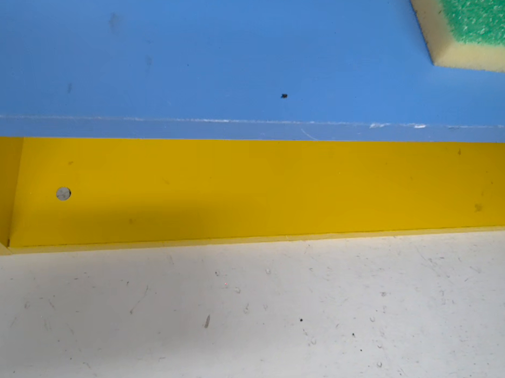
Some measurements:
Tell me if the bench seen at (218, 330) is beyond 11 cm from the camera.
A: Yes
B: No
A
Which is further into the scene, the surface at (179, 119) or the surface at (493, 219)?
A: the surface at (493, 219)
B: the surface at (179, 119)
A
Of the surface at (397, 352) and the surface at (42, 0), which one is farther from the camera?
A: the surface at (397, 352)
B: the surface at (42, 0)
A
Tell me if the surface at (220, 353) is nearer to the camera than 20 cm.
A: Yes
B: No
B
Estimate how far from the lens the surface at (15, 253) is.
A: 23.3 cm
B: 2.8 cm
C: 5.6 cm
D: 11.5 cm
A
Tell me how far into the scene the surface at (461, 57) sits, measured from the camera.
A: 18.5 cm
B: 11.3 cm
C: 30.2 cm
A
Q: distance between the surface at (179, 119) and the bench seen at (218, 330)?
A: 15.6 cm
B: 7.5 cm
A
